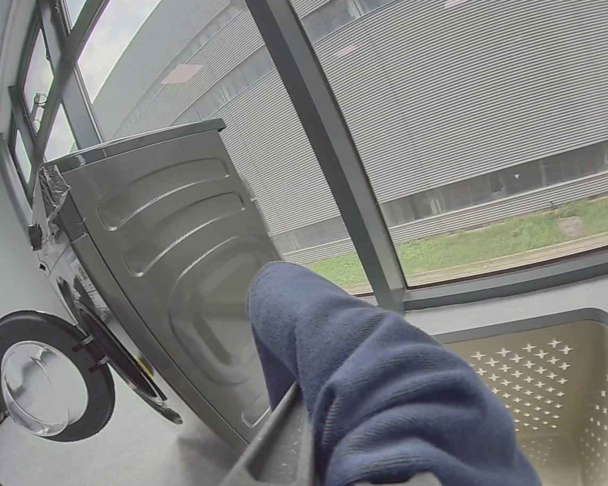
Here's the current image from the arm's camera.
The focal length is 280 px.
Input: Depth to pixel (x=189, y=83), please. Answer in cm. Round it. Digits only.
Output: 104
Input: Let me know the depth of pixel (x=255, y=222). Answer in cm. Round it. Digits only.
Output: 64
Input: From the camera, how far is pixel (x=109, y=21) (cm)? Round it. Digits only.
Output: 106
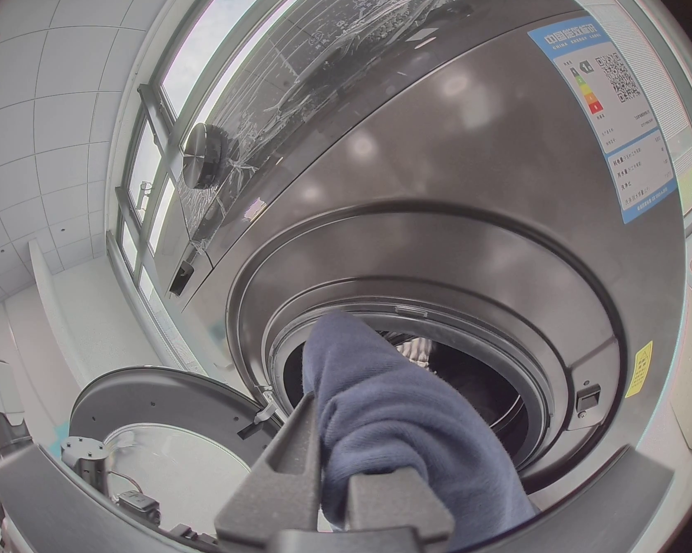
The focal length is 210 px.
Input: Depth to pixel (x=200, y=151), please. Answer in cm. Round it. Digits only.
Output: 14
Input: Let me know the depth of pixel (x=521, y=321). Answer in cm. Round it. Digits only.
Output: 12
Input: From the camera, how far is pixel (x=252, y=435) (cm)? Round it. Digits only.
Output: 26
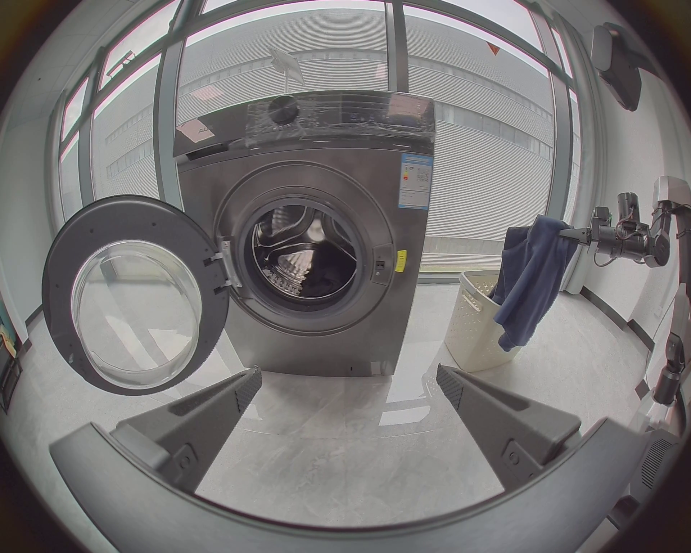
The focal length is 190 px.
Input: Depth to pixel (x=338, y=318), please. Answer in cm. Round it. Digits only.
Output: 52
Input: Let me know the depth of pixel (x=292, y=108). Answer in cm. Round it. Digits only.
Output: 27
Input: From the camera, how far is pixel (x=230, y=325) (cm)? Round it. Digits only.
Output: 54
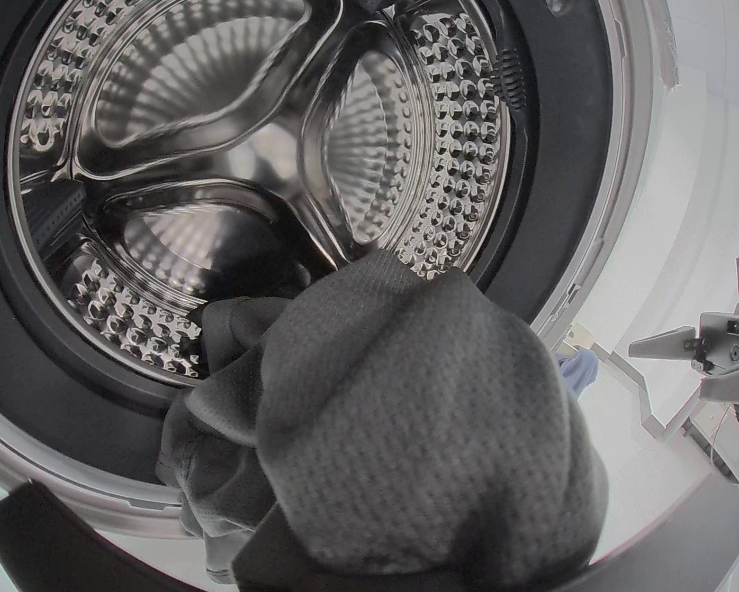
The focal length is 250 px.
Input: Depth to pixel (x=367, y=110), please. Answer in cm. Round it. Digits only.
Output: 30
Input: Let me know the depth of pixel (x=202, y=200). Answer in cm. Round it. Digits only.
Output: 26
Input: From the camera, how far is pixel (x=369, y=98) (cm)? Round it. Digits only.
Output: 29
